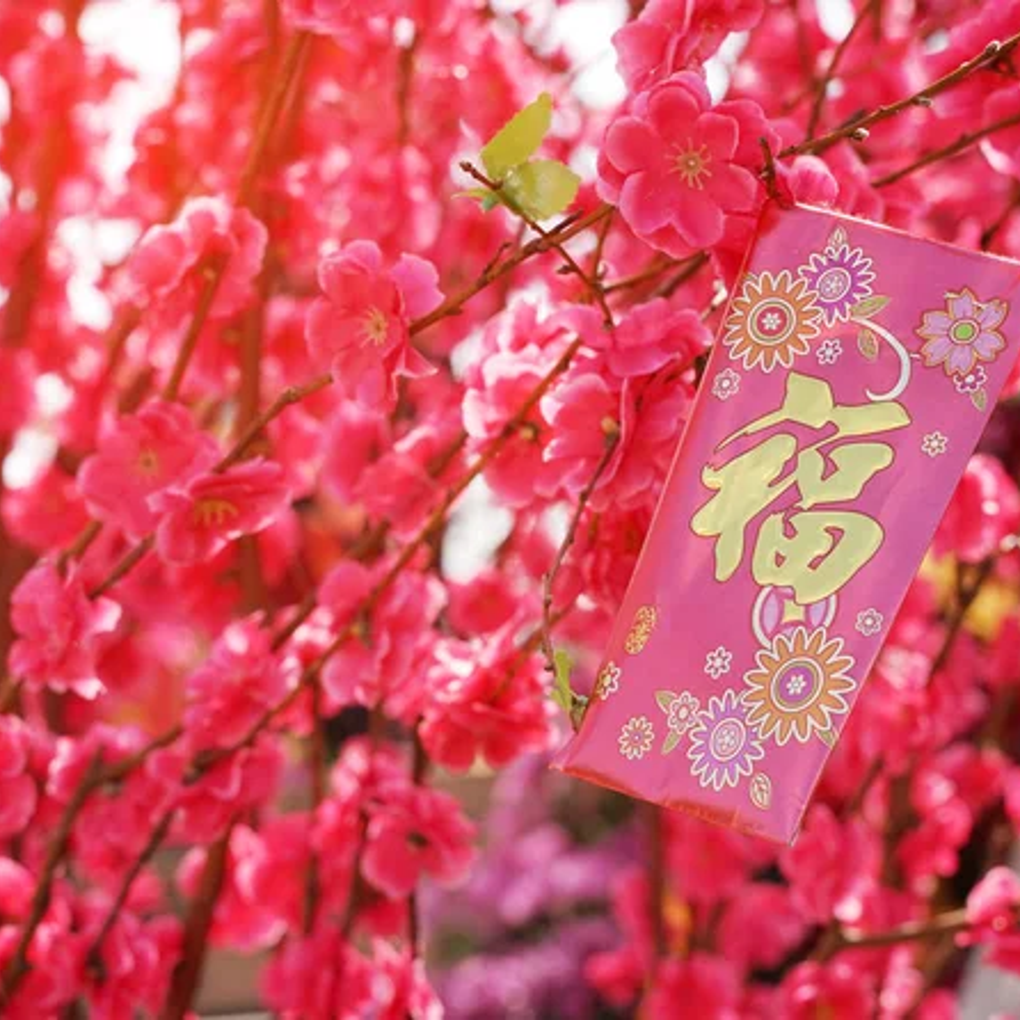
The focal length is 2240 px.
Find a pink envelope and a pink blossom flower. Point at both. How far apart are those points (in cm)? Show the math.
Pink envelope: at (799, 511), depth ≈ 58.1 cm
Pink blossom flower: at (678, 165), depth ≈ 58.6 cm
Gap across the image ≈ 9.6 cm
Depth gap = 58.6 − 58.1 = 0.5 cm
Distance = √(gap across the image² + depth gap²) = √(9.6² + 0.5²) = 9.6 cm
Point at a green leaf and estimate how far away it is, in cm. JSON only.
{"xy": [518, 138], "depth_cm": 56.9}
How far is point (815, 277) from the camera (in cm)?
58.5
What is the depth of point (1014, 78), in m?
0.679
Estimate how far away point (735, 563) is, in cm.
58.5
